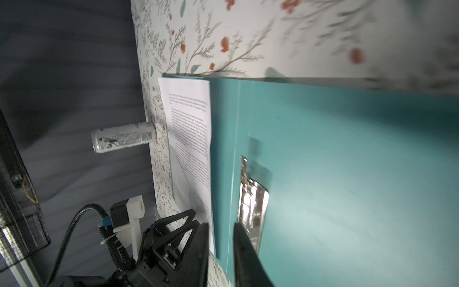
> Can I get the width of the can, in cm? Round it.
5
> Please tell me whether the can or the metal clip is farther from the camera.
can
